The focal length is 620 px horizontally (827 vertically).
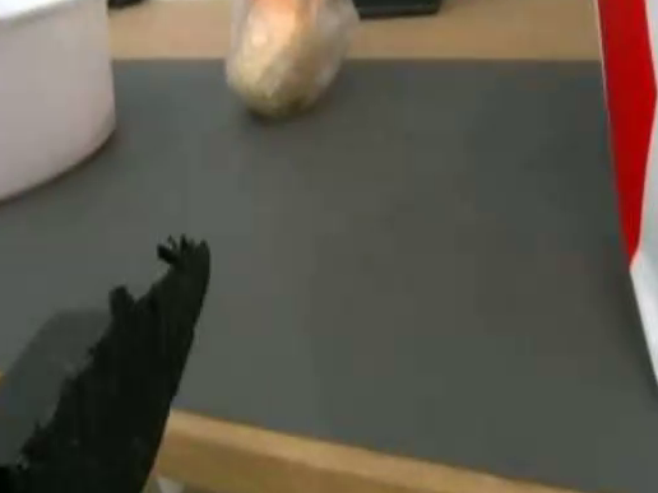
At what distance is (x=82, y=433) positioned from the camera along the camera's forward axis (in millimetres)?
90

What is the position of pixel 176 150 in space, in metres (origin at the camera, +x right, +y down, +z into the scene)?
(-0.122, -0.058, 0.529)

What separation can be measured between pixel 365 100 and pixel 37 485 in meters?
0.489

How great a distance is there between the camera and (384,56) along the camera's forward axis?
64.5 cm

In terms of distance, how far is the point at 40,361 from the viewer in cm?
9.4

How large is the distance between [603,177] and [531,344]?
5.92 inches

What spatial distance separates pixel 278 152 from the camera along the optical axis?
497mm

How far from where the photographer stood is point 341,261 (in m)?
0.362

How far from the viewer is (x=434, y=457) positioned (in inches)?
9.57

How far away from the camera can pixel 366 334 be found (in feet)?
1.015

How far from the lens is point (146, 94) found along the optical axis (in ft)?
2.125

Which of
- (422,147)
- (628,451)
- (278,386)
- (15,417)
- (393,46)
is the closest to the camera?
(15,417)

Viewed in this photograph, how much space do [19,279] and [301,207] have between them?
0.176m

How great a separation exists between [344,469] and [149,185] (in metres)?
0.288

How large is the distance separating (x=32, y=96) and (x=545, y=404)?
1.256ft

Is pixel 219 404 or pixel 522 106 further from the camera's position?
pixel 522 106

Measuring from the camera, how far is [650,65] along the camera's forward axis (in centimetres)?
20.6

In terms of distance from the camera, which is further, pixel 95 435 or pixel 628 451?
pixel 628 451

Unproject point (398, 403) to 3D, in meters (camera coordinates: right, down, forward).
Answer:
(0.031, 0.052, 0.270)

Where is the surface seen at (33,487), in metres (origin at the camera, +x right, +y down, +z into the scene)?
(-0.035, 0.022, 0.080)

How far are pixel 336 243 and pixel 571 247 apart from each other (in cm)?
13.8

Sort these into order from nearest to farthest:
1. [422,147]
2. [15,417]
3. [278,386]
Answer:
[15,417] < [278,386] < [422,147]

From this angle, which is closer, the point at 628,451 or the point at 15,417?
the point at 15,417
